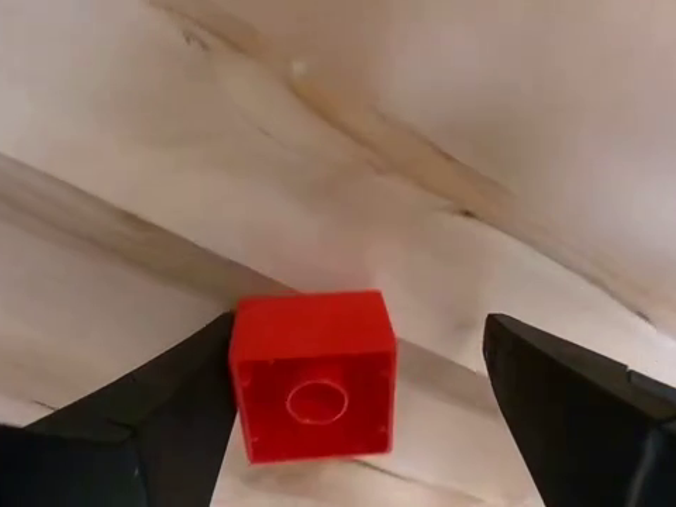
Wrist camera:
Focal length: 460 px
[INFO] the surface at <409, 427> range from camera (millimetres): 137
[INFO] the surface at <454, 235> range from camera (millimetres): 105
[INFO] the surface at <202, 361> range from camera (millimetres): 80
